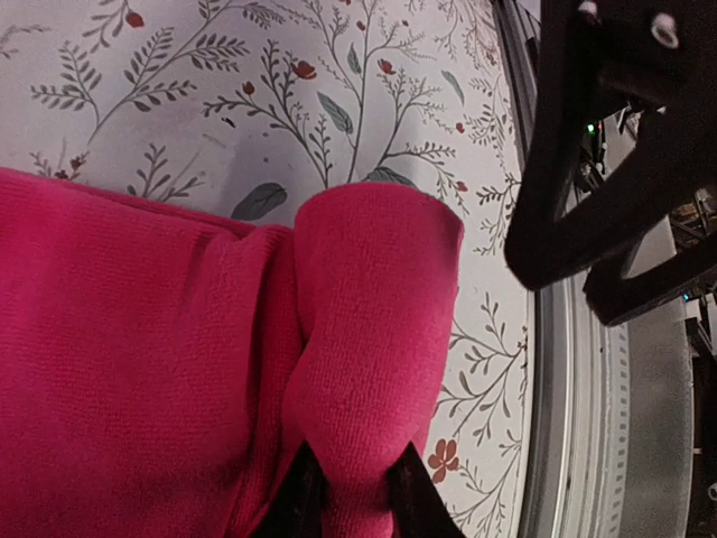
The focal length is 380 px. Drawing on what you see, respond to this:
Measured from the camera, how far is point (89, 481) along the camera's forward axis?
66mm

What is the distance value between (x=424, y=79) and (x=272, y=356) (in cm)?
18.5

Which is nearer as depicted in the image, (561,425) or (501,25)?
(561,425)

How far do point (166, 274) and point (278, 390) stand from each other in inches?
1.70

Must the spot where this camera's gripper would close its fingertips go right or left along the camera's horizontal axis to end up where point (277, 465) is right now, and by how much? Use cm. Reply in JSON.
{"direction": "left", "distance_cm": 2.1}

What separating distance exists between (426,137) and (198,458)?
0.176m

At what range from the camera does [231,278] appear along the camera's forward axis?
9.7cm

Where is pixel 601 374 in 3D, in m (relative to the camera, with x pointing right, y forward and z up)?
(0.185, 0.238, -0.083)

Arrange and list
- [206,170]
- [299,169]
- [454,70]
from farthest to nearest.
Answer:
[454,70] → [299,169] → [206,170]

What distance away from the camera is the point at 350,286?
0.085 m

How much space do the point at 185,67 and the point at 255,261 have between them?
89 millimetres

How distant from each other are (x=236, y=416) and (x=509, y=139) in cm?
24.4

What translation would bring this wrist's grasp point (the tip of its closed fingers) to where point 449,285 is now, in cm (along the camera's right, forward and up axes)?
(2.4, 0.1, 4.6)

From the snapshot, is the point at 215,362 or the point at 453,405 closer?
the point at 215,362

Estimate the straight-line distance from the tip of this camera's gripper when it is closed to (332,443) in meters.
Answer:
0.023

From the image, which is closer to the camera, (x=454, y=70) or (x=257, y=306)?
(x=257, y=306)

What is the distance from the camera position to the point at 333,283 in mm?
86

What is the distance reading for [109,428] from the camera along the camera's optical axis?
73mm

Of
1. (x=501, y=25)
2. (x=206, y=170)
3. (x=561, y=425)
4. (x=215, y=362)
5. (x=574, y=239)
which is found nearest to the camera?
(x=574, y=239)

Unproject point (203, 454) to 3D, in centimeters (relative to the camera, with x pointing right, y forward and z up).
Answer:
(-3.8, 8.2, -4.7)

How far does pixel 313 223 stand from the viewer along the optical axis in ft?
0.318

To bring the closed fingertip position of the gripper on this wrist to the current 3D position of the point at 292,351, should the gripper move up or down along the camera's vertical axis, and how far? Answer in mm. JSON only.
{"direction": "up", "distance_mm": 28}

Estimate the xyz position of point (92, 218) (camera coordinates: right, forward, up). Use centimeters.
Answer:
(-7.1, 8.6, 1.2)

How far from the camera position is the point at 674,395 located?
0.369 m

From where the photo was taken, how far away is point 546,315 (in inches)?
9.11

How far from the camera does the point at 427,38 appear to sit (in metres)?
0.228

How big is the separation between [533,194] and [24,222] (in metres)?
0.129
